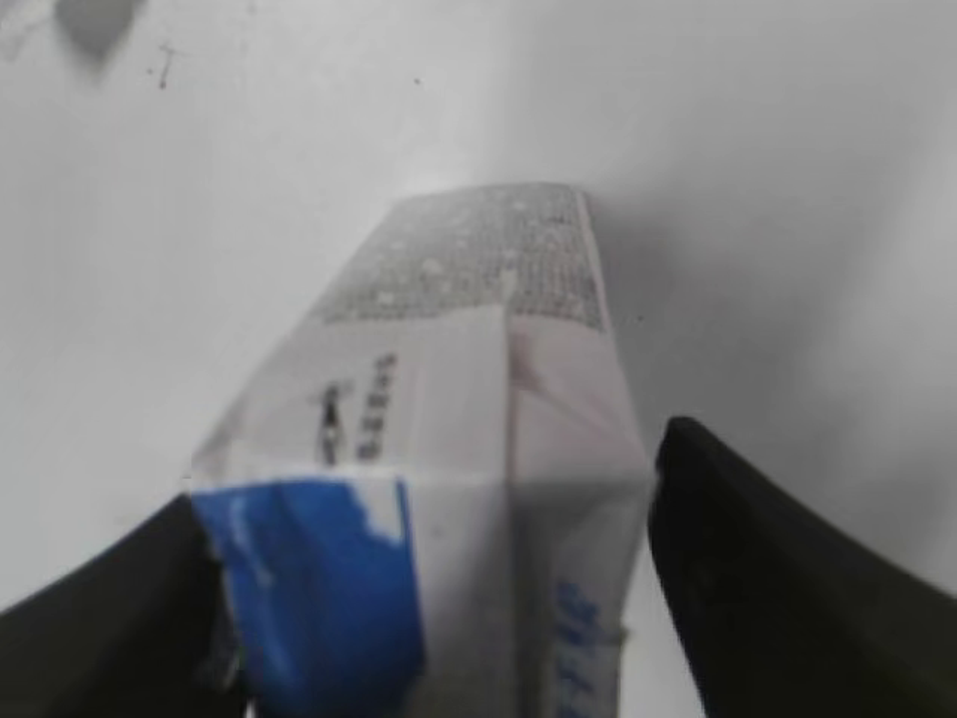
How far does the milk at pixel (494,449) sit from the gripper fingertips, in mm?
66 mm
